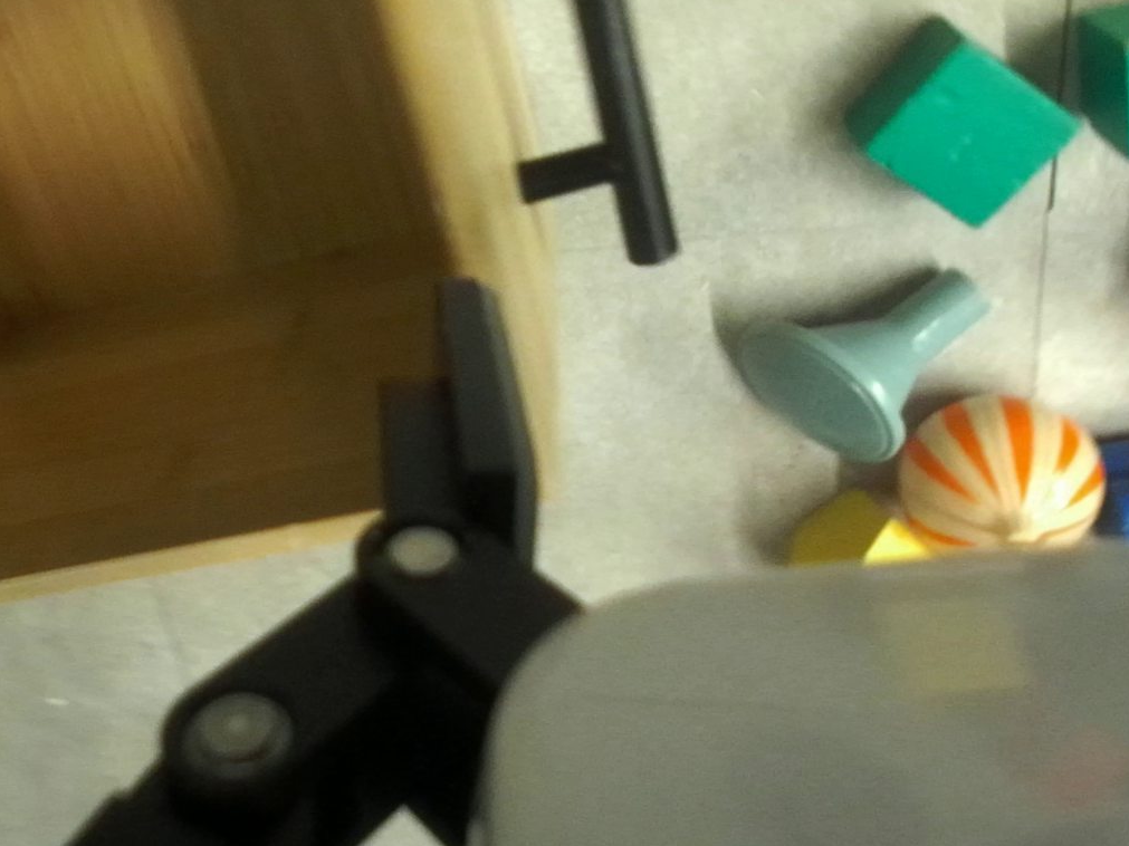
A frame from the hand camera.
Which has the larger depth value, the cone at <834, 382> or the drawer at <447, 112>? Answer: The cone is farther.
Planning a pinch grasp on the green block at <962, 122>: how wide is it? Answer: I'd put it at 4.7 cm.
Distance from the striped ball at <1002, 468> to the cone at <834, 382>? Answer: My estimate is 5.4 cm.
